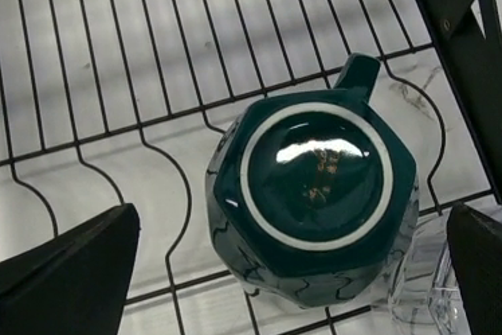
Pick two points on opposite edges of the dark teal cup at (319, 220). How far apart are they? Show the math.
Physical size ≈ 7.1 cm
Opposite edges: (275, 96), (348, 299)
Apparent size = √((348 - 275)² + (299 - 96)²) = 216 px
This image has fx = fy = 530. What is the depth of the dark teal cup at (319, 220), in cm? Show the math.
Distance from the camera = focal length × physical size / apparent size = 530 × 7.1 / 216 = 17.4 cm
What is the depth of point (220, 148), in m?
0.185
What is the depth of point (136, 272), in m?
0.270
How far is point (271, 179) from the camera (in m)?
0.160
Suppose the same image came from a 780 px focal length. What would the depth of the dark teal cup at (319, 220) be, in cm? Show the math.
Distance from the camera = focal length × physical size / apparent size = 780 × 7.1 / 216 = 25.6 cm
